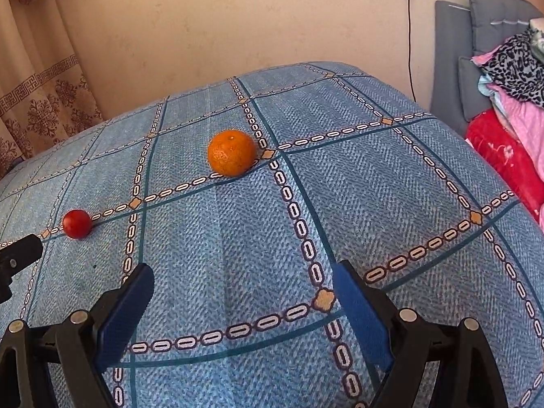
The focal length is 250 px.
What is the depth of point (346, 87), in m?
0.268
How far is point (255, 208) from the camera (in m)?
0.175
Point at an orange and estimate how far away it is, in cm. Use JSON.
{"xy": [230, 150], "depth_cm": 18.8}
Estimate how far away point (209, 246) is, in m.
0.163
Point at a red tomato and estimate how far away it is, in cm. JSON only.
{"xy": [77, 222], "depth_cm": 18.8}
